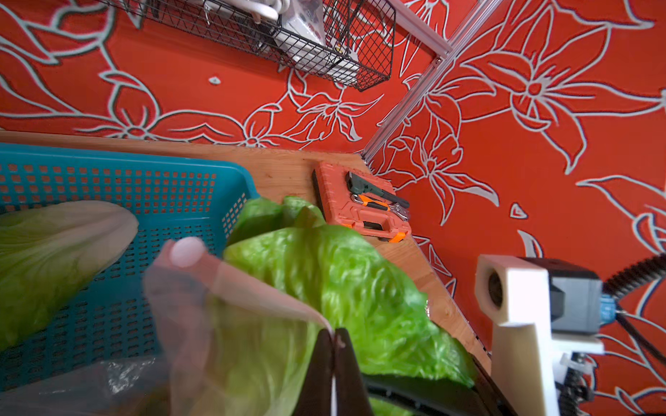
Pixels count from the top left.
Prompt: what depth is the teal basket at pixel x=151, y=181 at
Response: It's about 34.3 centimeters away.

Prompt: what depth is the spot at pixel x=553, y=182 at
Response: It's about 56.7 centimeters away.

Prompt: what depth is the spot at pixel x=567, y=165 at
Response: It's about 54.8 centimeters away.

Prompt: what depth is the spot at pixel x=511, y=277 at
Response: It's about 13.6 centimeters away.

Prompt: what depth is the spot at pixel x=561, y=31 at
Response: It's about 53.1 centimeters away.

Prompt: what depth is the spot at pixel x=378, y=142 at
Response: It's about 89.0 centimeters away.

